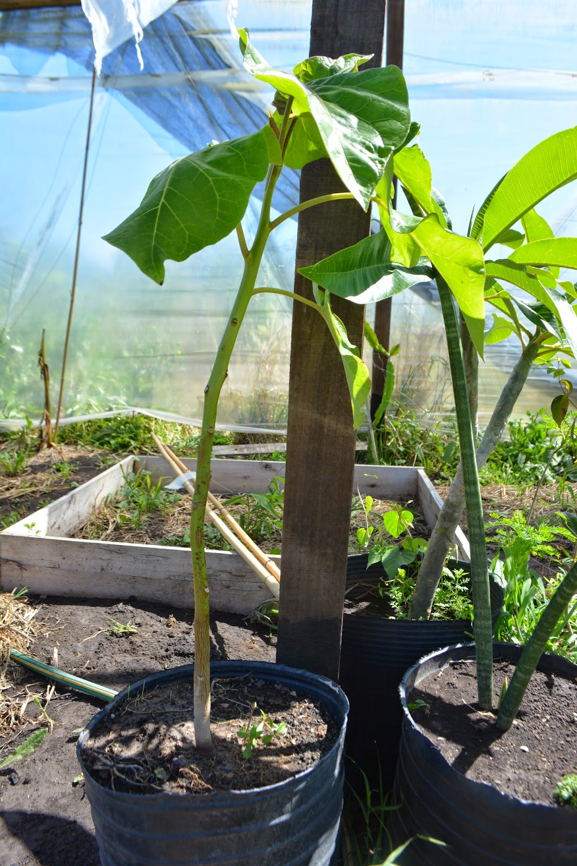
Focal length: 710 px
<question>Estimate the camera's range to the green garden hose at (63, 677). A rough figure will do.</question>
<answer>44 inches</answer>
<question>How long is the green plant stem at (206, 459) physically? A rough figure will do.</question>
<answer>26 inches</answer>
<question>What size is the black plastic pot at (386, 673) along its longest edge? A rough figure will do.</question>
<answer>14 inches</answer>
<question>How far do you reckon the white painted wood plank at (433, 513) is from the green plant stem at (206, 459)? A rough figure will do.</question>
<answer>37 inches</answer>
